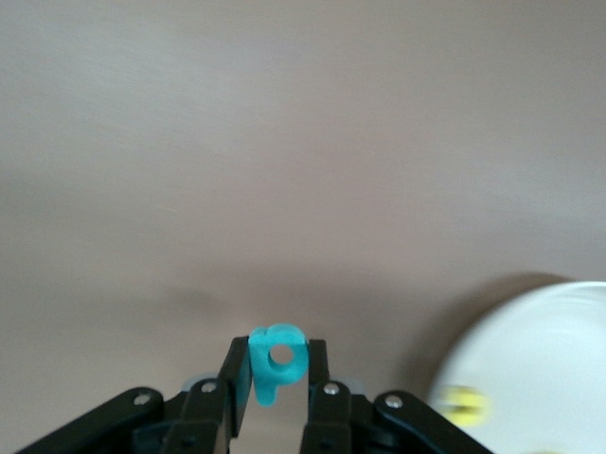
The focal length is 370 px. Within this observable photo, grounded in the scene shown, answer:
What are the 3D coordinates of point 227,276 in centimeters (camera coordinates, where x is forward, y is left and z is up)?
(22.5, 4.8, -3.0)

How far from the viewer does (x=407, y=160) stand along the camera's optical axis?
22.9 cm

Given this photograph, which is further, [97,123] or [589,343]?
[589,343]

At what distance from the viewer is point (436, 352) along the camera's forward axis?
0.24 m

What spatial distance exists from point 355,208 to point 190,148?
106 millimetres

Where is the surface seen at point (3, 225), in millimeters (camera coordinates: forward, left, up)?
(209, 174, 2)

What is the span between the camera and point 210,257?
0.732ft

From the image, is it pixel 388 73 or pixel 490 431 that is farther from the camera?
pixel 490 431

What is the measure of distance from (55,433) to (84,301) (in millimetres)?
138

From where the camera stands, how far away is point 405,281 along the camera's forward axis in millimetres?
237

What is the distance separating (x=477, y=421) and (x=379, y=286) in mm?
115

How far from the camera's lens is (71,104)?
0.679 feet

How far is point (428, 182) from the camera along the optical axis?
0.23 meters

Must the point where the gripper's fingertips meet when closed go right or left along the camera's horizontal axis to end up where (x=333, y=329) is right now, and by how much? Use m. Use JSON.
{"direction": "right", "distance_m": 0.029}

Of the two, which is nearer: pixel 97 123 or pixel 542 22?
pixel 97 123

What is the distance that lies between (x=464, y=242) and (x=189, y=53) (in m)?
0.20

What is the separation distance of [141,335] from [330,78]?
194 mm

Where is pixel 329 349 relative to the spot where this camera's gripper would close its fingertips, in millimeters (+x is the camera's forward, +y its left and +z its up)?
(72, -27, -18)

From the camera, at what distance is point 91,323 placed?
22.0 centimetres

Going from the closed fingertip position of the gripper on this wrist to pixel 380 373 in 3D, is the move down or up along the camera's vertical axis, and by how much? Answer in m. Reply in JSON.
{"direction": "down", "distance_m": 0.036}

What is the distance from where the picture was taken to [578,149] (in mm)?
240

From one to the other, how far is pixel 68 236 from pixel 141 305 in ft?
0.19

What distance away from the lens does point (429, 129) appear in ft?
0.75

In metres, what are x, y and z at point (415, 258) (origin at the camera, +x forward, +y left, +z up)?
(0.236, -0.071, -0.019)

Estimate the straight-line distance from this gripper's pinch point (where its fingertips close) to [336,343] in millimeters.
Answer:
80
